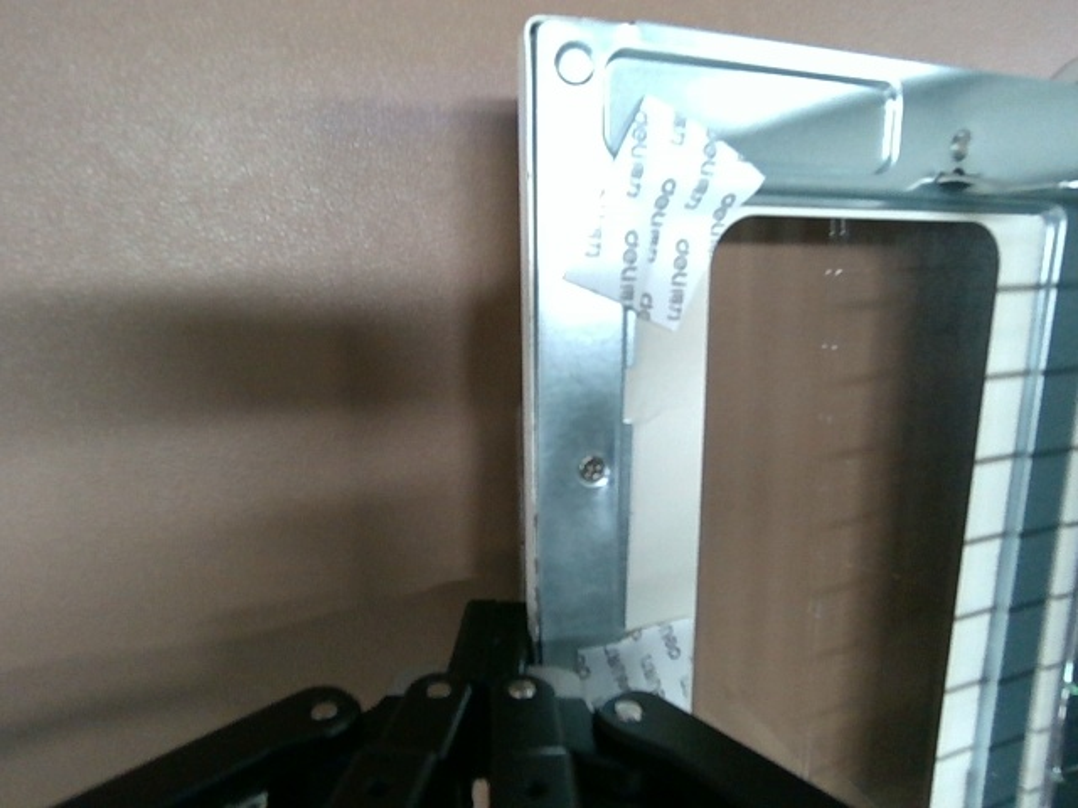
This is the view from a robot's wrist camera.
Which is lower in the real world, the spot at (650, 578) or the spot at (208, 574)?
the spot at (208, 574)

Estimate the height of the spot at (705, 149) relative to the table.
1.6 inches

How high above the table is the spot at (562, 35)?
1.5 inches

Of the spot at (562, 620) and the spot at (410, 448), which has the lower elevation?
the spot at (410, 448)

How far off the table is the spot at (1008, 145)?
1.6 inches

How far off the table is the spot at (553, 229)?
1.5 inches

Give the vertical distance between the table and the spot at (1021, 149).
1.6 inches

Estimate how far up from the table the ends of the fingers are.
0.7 inches

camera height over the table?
6.1 inches

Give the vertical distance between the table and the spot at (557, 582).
1.6 inches

